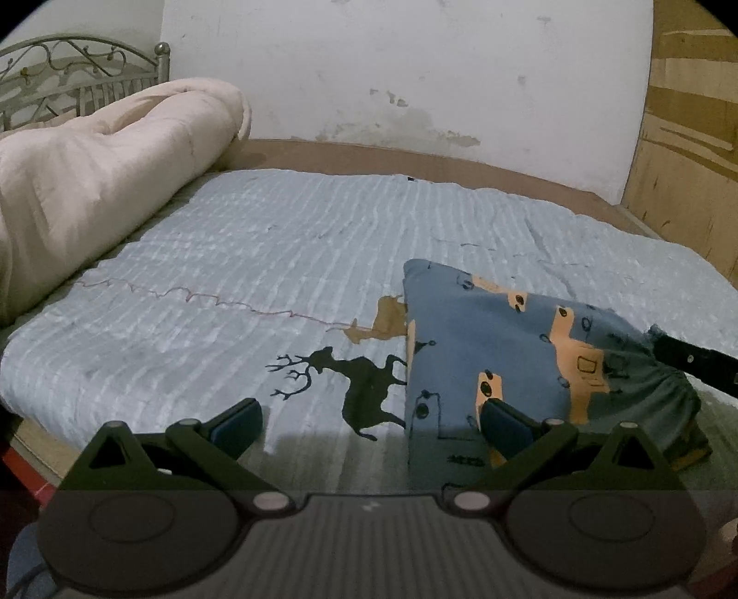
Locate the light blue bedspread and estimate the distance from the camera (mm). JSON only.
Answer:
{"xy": [286, 258], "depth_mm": 345}

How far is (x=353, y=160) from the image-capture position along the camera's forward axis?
103.6 centimetres

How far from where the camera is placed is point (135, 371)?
18.0 cm

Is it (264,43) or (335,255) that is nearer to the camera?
(335,255)

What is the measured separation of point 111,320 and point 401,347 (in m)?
0.250

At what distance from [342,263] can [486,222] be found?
275 mm

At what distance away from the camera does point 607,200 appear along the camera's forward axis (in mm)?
1277

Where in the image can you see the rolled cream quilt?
(97, 170)

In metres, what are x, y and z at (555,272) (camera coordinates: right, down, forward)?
(0.228, -0.059, 0.383)

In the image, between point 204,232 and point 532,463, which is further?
point 204,232

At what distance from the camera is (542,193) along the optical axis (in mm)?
1019

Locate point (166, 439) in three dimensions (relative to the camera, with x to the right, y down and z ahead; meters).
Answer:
(-0.061, 0.036, 0.083)

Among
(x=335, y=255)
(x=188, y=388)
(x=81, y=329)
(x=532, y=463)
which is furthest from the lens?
(x=335, y=255)

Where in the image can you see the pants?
[521, 350]

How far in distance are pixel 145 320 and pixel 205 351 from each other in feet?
0.294

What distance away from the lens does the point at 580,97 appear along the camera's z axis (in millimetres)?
1042

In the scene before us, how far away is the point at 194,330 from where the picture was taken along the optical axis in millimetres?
236

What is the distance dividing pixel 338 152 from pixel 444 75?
58.8 cm

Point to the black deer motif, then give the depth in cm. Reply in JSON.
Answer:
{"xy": [369, 390], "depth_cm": 19.8}

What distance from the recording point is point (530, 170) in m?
1.303

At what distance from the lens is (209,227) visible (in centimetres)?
40.9
